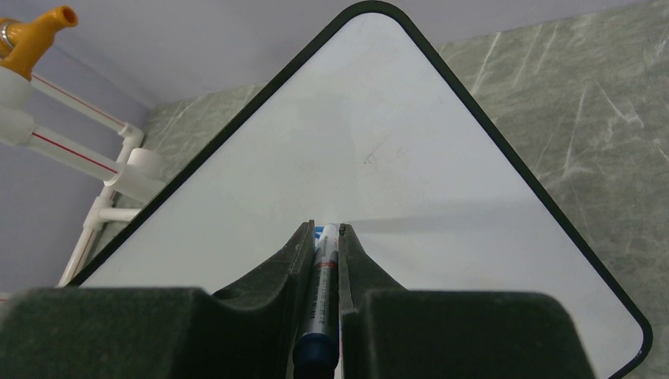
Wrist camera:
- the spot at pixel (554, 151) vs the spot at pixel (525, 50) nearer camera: the spot at pixel (554, 151)
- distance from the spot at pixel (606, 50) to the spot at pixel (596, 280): 270 mm
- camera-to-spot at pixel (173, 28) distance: 569 mm
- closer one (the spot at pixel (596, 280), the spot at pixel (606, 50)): the spot at pixel (596, 280)
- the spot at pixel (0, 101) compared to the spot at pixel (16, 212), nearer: the spot at pixel (0, 101)
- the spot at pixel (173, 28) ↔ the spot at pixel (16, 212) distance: 470 mm
